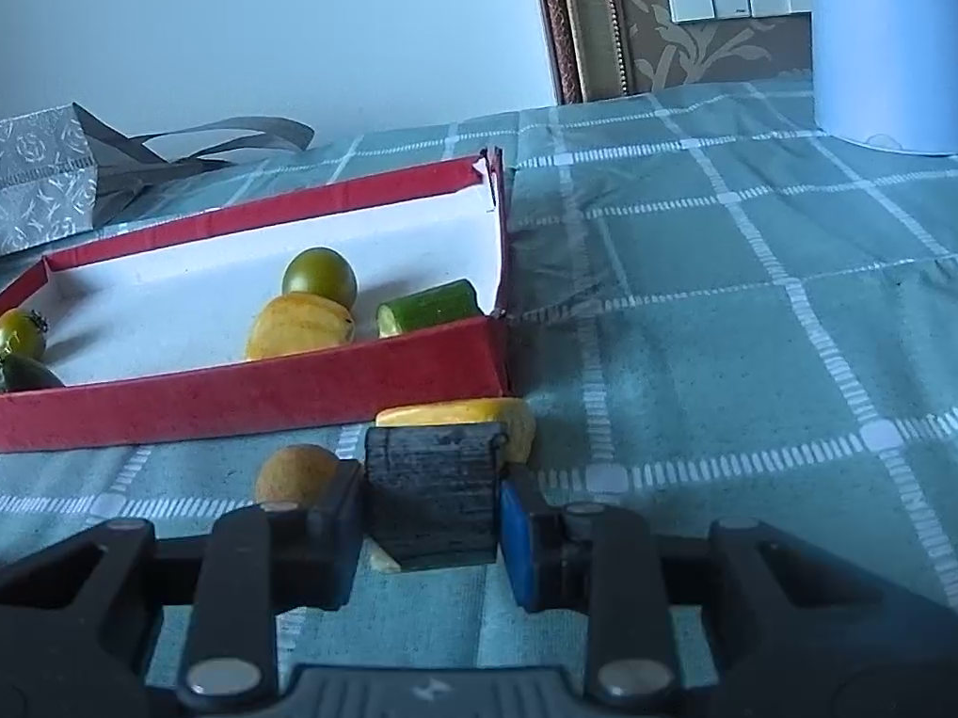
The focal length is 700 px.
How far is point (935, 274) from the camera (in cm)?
24.9
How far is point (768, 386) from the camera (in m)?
0.223
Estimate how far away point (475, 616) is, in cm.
16.8
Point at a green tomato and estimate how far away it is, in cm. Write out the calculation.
Location: (321, 273)
Edges: (288, 265), (355, 283)
Size in pixels = sqrt((355 - 288)^2 + (283 - 265)^2) = 69 px
Physical size ≈ 3.2 cm
Depth = focal length * physical size / size in pixels = 700 * 3.2 / 69 = 32.5 cm
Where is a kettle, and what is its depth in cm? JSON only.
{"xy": [912, 52], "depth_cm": 35.4}
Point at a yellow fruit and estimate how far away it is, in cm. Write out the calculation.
Location: (295, 320)
Edges: (250, 330), (349, 314)
Size in pixels = sqrt((349 - 250)^2 + (330 - 314)^2) = 100 px
Physical size ≈ 4.2 cm
Depth = focal length * physical size / size in pixels = 700 * 4.2 / 100 = 29.4 cm
